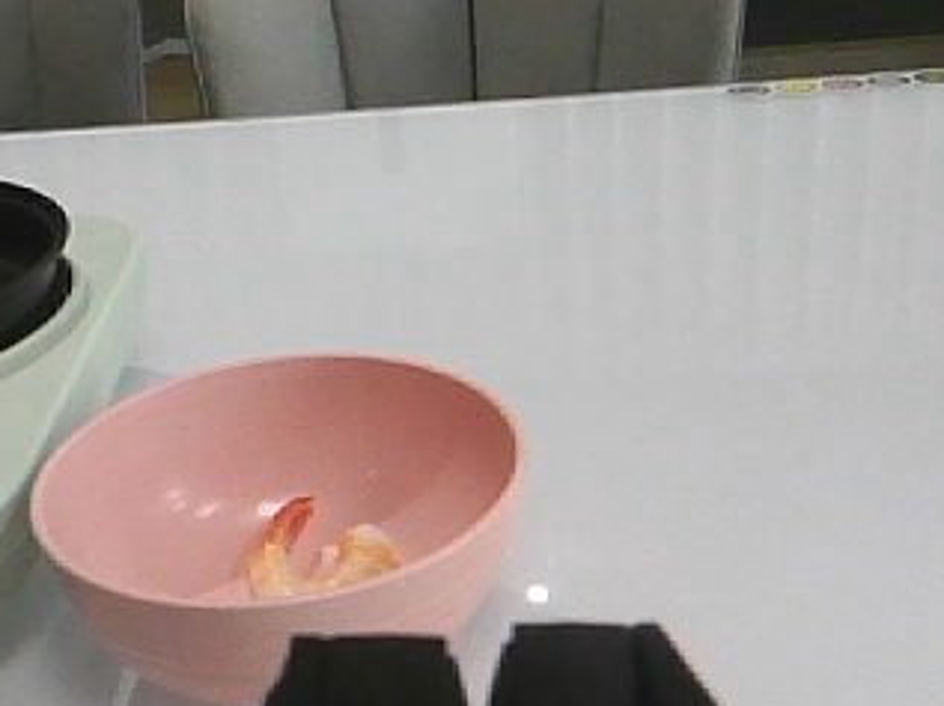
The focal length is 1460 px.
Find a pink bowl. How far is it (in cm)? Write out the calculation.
Location: (141, 501)
Edges: (75, 591), (518, 434)
Size in the image = sqrt((518 - 75)**2 + (591 - 434)**2) = 470 px
Actual size ~ 12.5 cm
Distance from the camera = focal length * actual size / size in the image = 1460 * 12.5 / 470 = 38.8 cm
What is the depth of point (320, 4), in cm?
130.3
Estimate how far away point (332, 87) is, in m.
1.316
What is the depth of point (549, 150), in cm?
80.4
